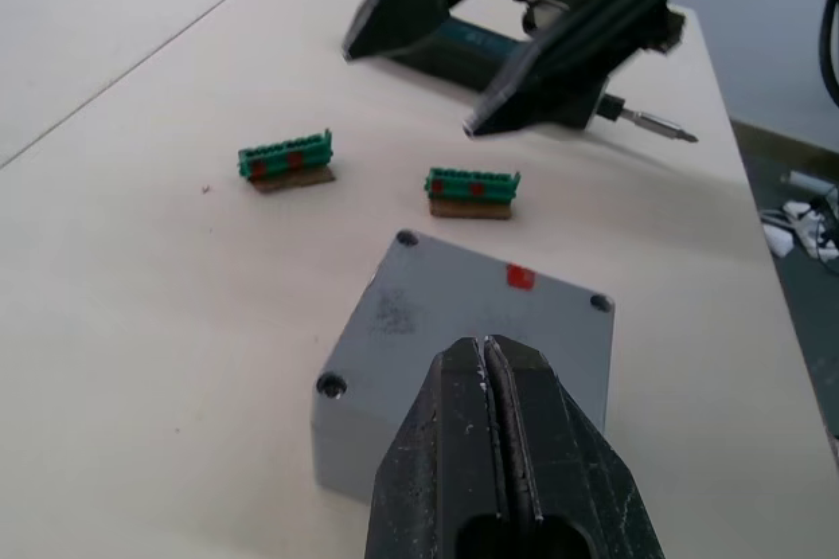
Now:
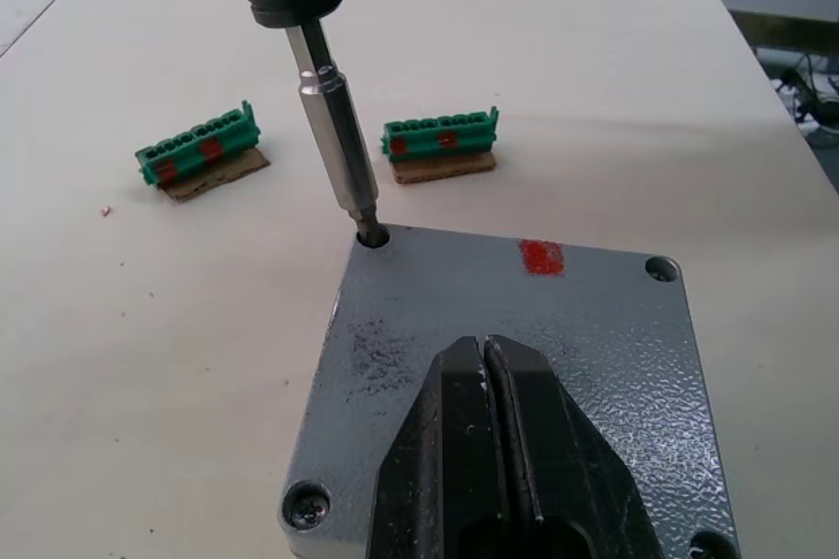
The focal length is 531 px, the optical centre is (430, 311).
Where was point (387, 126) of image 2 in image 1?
[432, 170]
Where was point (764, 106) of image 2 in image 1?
[739, 216]
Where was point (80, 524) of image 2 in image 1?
[155, 396]
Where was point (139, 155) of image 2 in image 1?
[240, 153]
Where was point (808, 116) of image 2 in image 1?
[831, 243]
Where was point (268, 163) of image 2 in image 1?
[333, 179]
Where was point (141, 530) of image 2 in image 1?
[197, 409]
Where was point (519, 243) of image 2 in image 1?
[506, 265]
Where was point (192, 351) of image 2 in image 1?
[253, 300]
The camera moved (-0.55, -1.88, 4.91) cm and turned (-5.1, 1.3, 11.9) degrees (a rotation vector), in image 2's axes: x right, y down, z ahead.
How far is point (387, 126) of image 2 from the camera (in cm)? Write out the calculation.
Match in image 1: (432, 170)
Lens distortion: small
With the camera's turn undone = (432, 170) rotated by (5.1, -1.3, -11.9) degrees = (385, 122)
Shift in y = 122 - 126 = -4 px, too small to triangulate
Estimated depth ≈ 19.5 cm
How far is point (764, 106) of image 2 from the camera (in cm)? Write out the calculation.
Match in image 1: (739, 216)
Lens distortion: small
With the camera's turn undone = (739, 216) rotated by (5.1, -1.3, -11.9) degrees = (699, 106)
Shift in x = 699 - 764 = -65 px
Pixels from centre = 699 - 430 = 269 px
Depth = (focal length × move right - pixels from centre × move ahead) / shift = (531 × (-0.55) - 269 × 4.91) / (-65) = (-292.05 - 1320.79) / (-65) = -1612.84 / (-65) = 24.8 cm
